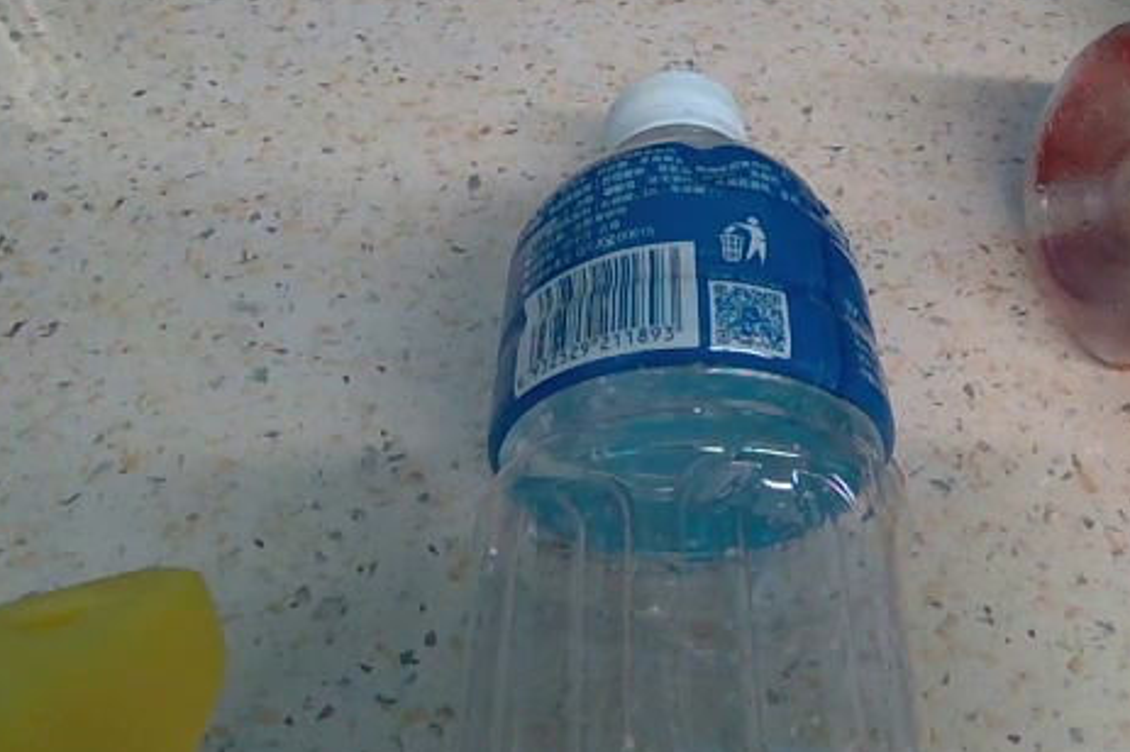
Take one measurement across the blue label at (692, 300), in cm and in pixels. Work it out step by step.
Actual span ≈ 5.7 cm
Opposite edges: (507, 305), (866, 296)
Apparent span = √((866 − 507)² + (305 − 296)²) = 359 px
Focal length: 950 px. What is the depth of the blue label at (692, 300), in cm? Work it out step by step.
Depth = focal length × actual span ÷ apparent span = 950 × 5.7 ÷ 359 = 15.1 cm
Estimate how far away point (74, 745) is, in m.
0.073
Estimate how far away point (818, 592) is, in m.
0.174
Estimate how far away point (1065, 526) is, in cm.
18.8
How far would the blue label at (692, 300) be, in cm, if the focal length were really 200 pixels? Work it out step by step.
Depth = focal length × actual span ÷ apparent span = 200 × 5.7 ÷ 359 = 3.2 cm
